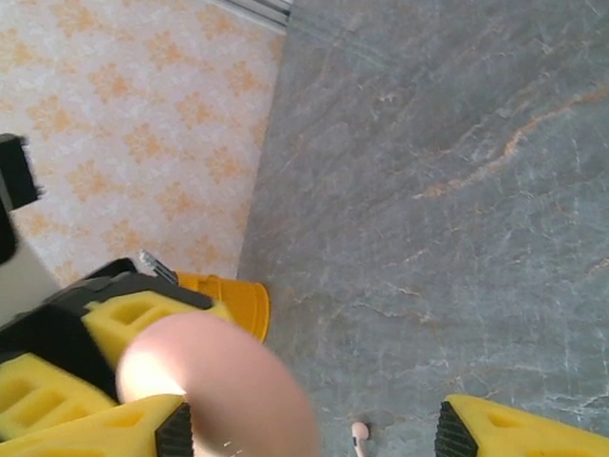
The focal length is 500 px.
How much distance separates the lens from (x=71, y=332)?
0.516 ft

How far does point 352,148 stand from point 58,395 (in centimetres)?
43.3

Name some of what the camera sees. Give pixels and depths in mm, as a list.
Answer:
- pink case (226, 413): 93 mm
- earbud (360, 442): 405 mm

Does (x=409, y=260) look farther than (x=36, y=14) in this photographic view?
No

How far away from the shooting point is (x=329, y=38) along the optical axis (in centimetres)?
61.2

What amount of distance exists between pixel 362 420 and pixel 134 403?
37.1 cm

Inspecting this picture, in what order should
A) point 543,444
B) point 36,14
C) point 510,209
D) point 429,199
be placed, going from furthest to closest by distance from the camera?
point 36,14 > point 429,199 > point 510,209 > point 543,444

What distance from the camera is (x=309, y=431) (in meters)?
0.100

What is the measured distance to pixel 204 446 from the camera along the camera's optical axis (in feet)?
0.317

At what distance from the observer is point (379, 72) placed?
500mm

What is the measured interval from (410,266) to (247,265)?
34.1 centimetres

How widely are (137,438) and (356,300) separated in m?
0.398

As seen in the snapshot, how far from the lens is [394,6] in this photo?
500 mm

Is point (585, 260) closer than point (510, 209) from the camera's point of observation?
Yes

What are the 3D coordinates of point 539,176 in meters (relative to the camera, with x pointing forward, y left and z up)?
(0.315, -0.152, 0.034)

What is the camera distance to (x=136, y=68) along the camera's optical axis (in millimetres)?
718

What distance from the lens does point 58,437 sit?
73 millimetres

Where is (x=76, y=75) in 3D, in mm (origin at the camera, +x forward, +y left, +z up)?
(682, 313, 211)
